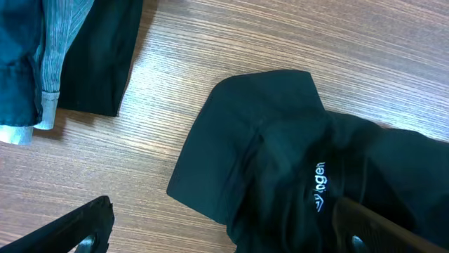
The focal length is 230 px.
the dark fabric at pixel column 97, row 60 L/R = Left
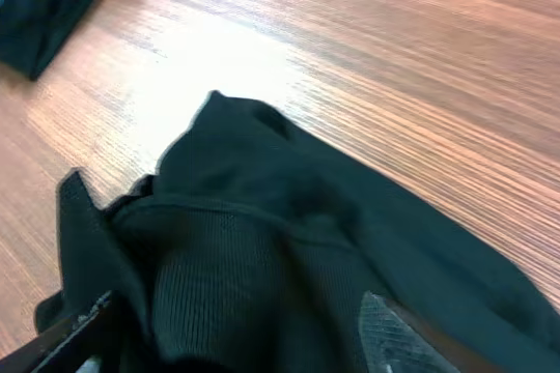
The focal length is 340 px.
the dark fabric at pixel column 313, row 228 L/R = Right
